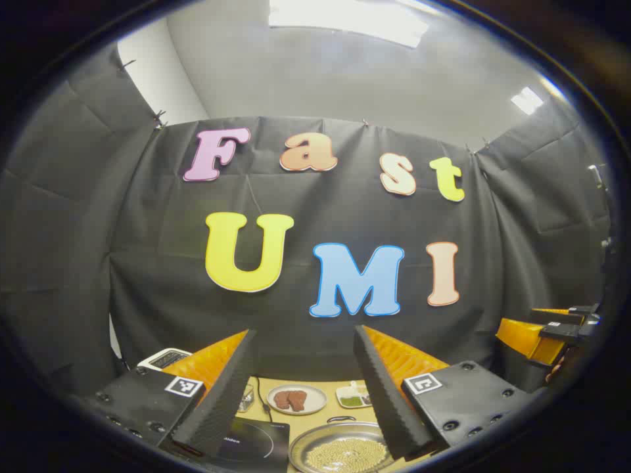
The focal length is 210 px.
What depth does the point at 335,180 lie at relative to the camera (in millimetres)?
906

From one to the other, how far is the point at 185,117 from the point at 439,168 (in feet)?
8.301

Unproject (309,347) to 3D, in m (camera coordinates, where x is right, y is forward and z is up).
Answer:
(-0.015, 0.743, -0.513)

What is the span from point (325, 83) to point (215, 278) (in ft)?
8.109

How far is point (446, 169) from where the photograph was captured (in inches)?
39.50

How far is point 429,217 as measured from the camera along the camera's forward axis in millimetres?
908

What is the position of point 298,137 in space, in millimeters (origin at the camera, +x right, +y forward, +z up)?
(-78, 964, 576)

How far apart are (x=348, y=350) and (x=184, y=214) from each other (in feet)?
3.191

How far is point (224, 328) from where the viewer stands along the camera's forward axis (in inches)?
28.18

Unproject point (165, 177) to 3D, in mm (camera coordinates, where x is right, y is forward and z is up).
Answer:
(-739, 809, 344)

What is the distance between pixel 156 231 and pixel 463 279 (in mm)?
1493

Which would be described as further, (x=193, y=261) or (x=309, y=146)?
(x=309, y=146)

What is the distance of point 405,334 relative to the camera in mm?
785

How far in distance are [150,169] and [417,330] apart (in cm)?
159.8

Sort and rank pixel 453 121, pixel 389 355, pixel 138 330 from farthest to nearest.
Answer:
pixel 453 121 > pixel 138 330 > pixel 389 355

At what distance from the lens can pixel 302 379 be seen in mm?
712

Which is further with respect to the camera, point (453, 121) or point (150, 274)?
point (453, 121)

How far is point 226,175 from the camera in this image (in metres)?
0.861

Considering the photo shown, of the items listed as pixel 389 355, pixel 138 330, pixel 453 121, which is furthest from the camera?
pixel 453 121

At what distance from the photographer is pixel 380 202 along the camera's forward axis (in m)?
0.902

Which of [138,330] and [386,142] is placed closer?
[138,330]

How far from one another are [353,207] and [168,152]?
40.19 inches

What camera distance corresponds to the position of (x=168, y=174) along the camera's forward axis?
0.816m
